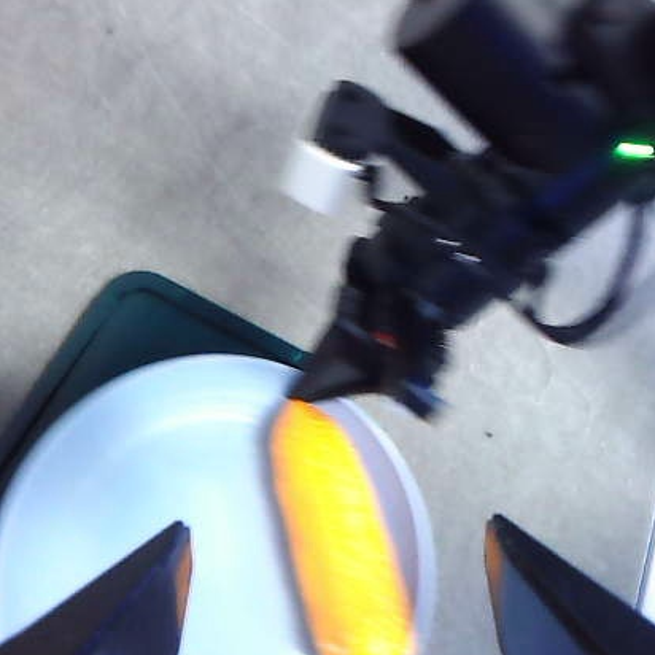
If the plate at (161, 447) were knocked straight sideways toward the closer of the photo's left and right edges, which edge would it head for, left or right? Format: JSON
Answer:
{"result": "left"}
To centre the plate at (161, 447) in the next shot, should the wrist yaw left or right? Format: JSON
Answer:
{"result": "left"}
